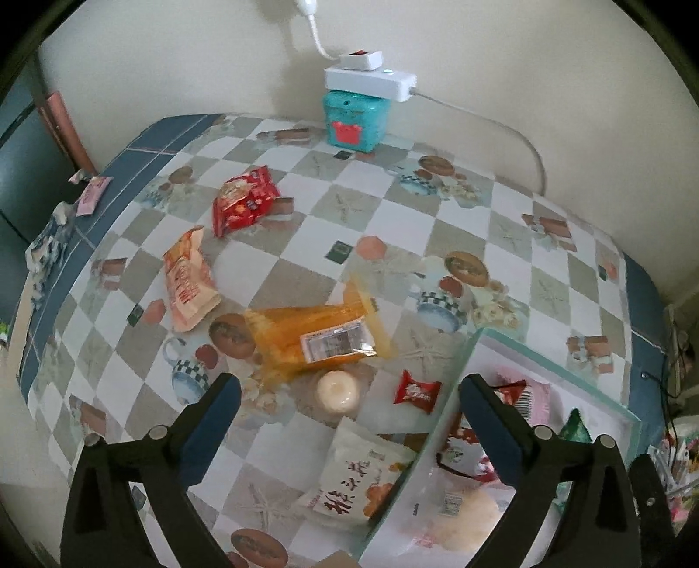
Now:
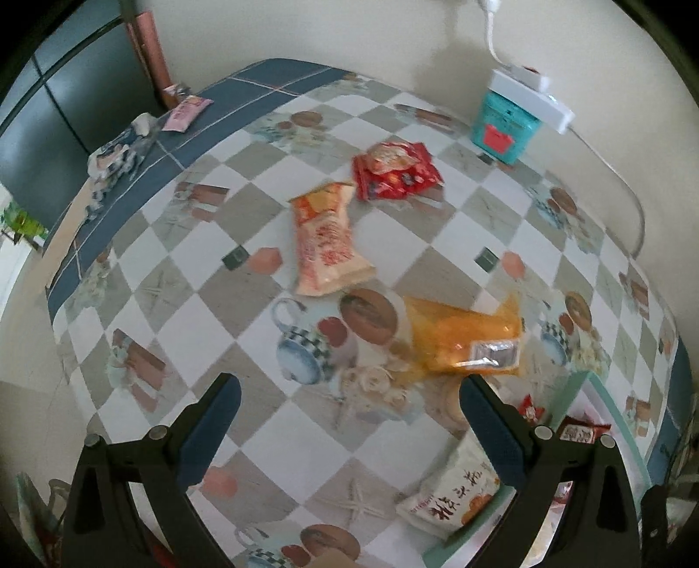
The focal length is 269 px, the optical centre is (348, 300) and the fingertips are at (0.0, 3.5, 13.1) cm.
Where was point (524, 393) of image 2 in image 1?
[402, 372]
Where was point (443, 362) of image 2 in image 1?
[281, 362]
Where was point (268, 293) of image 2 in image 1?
[159, 338]
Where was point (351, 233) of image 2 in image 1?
[209, 269]
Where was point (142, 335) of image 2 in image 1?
[87, 395]
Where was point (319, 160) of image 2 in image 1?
[188, 211]
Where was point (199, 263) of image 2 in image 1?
[113, 326]
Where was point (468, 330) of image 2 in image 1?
[298, 327]
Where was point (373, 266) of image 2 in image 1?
[218, 293]
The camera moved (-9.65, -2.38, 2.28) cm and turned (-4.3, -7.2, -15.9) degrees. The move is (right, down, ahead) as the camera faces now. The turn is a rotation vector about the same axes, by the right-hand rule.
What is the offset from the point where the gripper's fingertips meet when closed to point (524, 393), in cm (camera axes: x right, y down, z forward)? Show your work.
In image 1: (402, 372)
Lens distortion: too large to triangulate
Estimated depth ≈ 19.3 cm
Right of the camera ≈ 15.8 cm
Down from the camera ≈ 8.4 cm
From the fingertips = (right, down, depth) − fingertips = (15.8, 8.4, 19.3) − (0.0, 3.5, 13.1) = (15.8, 4.9, 6.2) cm
Between the fingers? no
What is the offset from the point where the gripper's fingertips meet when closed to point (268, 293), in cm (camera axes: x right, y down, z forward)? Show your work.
In image 1: (159, 338)
Lens distortion: too large to triangulate
Estimated depth ≈ 22.5 cm
Right of the camera ≈ -6.9 cm
Down from the camera ≈ -0.6 cm
From the fingertips = (right, down, depth) − fingertips = (-6.9, -0.6, 22.5) − (0.0, 3.5, 13.1) = (-6.9, -4.1, 9.4) cm
Between the fingers? no
